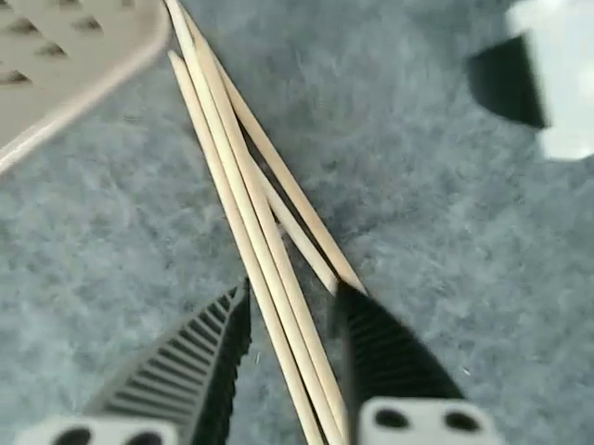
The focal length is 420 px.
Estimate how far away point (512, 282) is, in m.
0.168
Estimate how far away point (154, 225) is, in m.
0.176
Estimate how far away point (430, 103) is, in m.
0.178
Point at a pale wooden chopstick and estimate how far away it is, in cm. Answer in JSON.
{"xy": [314, 366], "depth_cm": 16.5}
